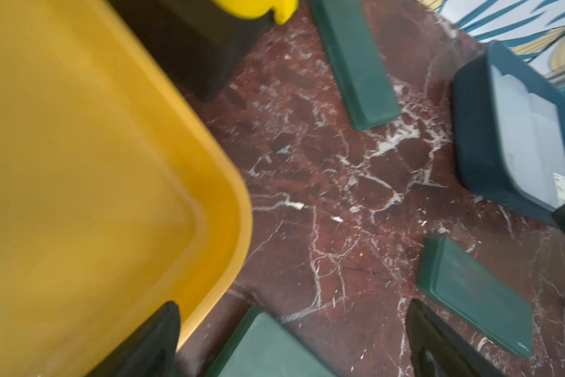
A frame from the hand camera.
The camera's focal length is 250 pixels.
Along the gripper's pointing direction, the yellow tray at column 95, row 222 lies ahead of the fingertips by 3 in.
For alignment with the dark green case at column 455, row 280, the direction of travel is right.
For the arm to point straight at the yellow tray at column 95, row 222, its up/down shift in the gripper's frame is 1 in down.
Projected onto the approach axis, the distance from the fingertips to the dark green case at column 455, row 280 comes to 6 in.
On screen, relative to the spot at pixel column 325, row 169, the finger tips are lower.
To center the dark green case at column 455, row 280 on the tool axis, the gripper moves 8 in right and 6 in down.
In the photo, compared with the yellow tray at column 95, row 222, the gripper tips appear lower.
